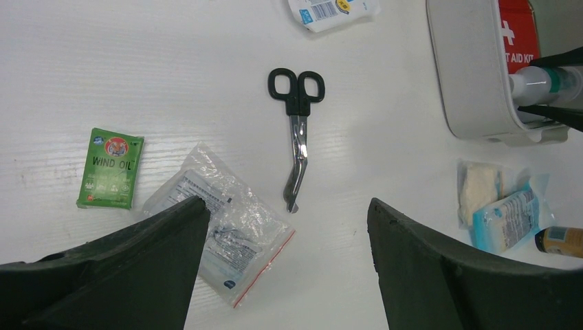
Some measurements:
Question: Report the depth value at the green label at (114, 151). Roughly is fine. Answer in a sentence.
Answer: Measured from the camera, the green label at (114, 151) is 22cm away.

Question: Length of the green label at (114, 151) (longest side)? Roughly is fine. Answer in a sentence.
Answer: Along its longest axis, the green label at (114, 151) measures 6cm.

